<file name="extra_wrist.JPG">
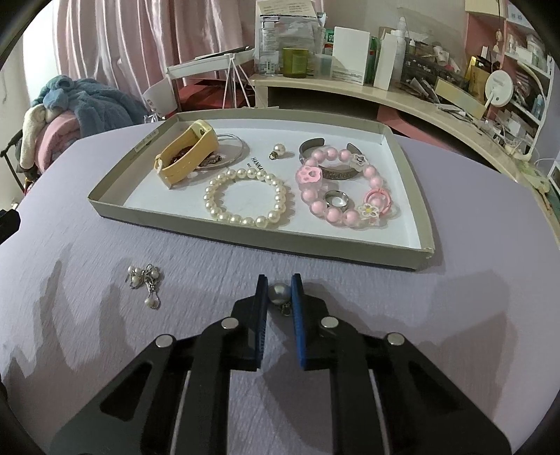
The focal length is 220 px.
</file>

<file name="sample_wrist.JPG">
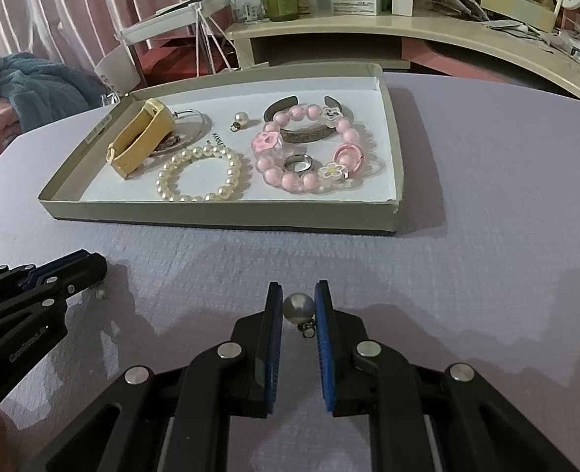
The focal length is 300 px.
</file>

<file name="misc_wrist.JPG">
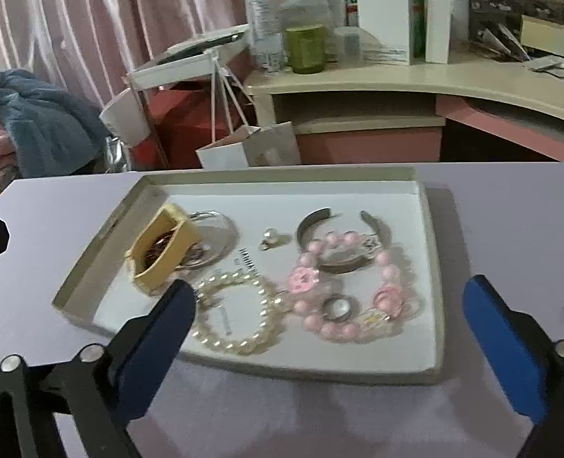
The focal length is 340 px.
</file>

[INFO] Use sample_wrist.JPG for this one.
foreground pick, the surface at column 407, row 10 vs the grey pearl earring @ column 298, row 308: grey pearl earring @ column 298, row 308
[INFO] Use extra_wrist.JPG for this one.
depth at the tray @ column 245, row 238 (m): 0.14
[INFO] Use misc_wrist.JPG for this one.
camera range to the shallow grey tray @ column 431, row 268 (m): 0.21
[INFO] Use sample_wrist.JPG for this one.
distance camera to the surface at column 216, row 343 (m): 0.14
